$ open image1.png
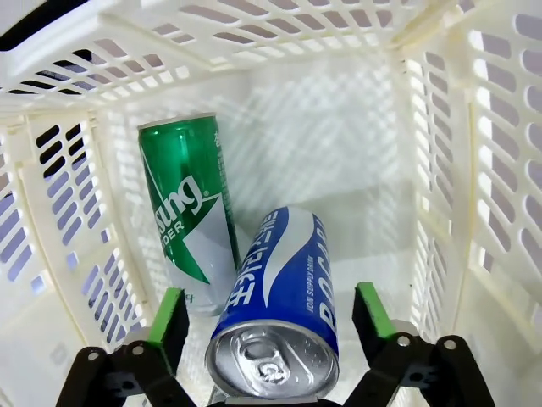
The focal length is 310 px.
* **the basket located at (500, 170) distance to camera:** 9cm
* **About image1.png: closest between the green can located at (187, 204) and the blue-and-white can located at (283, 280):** the blue-and-white can
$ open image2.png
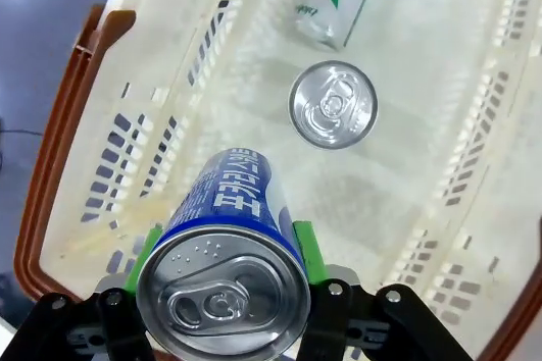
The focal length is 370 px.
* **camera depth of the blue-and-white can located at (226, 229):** 10cm
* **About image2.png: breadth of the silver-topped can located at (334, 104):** 5cm
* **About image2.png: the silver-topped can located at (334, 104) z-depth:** 20cm
